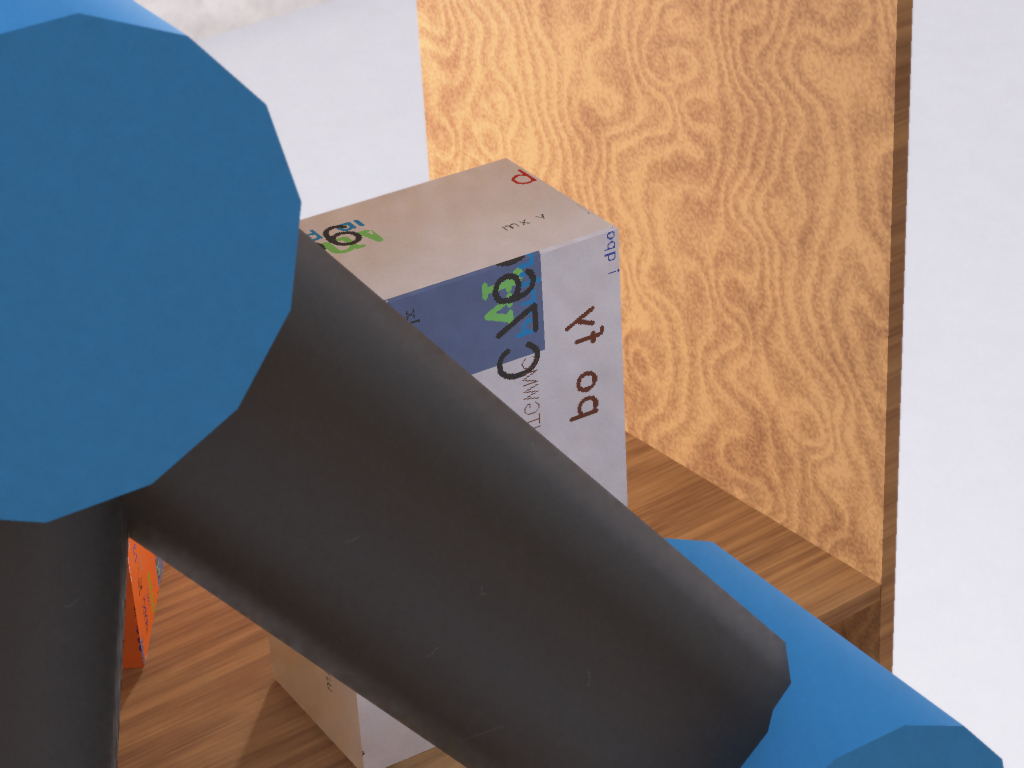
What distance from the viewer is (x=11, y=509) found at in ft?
1.29

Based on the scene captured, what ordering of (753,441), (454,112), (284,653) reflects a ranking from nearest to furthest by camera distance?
1. (284,653)
2. (753,441)
3. (454,112)

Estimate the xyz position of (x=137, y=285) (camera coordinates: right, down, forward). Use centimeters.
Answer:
(-5.9, -1.6, 39.0)

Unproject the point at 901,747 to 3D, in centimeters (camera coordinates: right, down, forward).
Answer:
(8.3, 7.7, 52.7)

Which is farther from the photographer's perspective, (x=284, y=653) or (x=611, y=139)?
(x=611, y=139)

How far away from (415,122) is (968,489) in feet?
4.71

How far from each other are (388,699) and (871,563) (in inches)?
13.44

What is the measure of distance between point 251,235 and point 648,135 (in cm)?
43.6

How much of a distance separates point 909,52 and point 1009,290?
2.91 m

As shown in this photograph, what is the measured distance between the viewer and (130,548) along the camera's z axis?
0.77 meters

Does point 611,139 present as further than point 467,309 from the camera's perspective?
Yes

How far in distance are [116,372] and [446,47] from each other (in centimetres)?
52.6

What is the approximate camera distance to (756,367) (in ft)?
2.68

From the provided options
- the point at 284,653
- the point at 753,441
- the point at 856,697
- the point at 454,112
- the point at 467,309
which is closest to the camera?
the point at 856,697

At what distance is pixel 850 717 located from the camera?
1.731 ft

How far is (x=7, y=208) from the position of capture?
37.2cm

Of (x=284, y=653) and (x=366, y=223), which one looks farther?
(x=284, y=653)

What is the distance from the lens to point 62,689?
43.2 cm

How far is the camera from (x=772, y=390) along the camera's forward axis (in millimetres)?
813

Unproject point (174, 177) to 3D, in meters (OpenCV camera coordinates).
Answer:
(-0.053, -0.032, 0.386)

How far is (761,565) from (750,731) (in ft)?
0.96

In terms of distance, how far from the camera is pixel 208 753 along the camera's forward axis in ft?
2.43

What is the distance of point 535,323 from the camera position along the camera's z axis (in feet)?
2.27
